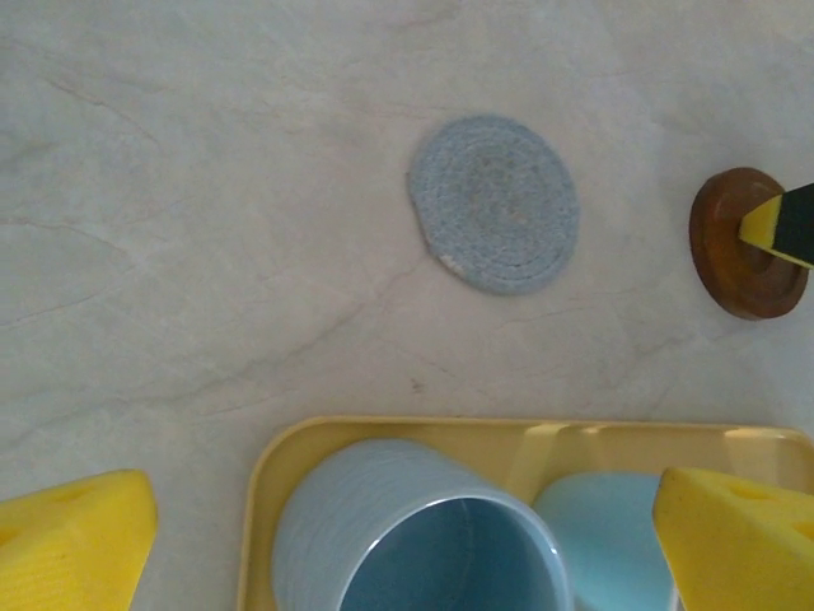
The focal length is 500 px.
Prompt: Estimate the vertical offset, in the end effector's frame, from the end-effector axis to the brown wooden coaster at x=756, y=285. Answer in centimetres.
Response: The gripper's vertical error to the brown wooden coaster at x=756, y=285, expressed in its own frame, is 6.4 cm down.

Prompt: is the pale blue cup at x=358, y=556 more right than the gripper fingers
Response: no

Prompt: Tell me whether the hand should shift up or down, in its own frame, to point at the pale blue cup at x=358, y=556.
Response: For pointing at the pale blue cup at x=358, y=556, the required vertical shift in gripper coordinates is down.

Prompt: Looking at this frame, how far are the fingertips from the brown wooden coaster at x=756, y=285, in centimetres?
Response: approx 35.1 cm

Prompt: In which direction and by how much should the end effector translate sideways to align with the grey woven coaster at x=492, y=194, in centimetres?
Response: Roughly 5.2 cm right for the grey woven coaster at x=492, y=194.

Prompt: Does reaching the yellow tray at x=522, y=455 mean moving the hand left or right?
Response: Right for the yellow tray at x=522, y=455.

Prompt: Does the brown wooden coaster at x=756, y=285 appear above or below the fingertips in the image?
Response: The brown wooden coaster at x=756, y=285 appears above the fingertips in the image.

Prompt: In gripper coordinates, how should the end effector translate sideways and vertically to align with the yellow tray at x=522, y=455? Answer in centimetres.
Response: In gripper coordinates, pointing the fingers straight at the yellow tray at x=522, y=455 calls for a shift of 6.6 cm right and 12.0 cm down.

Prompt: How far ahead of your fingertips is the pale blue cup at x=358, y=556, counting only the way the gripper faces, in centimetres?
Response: 3.6 cm from the fingertips.

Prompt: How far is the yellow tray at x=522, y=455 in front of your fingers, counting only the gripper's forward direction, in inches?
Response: Estimated 5.6 in.

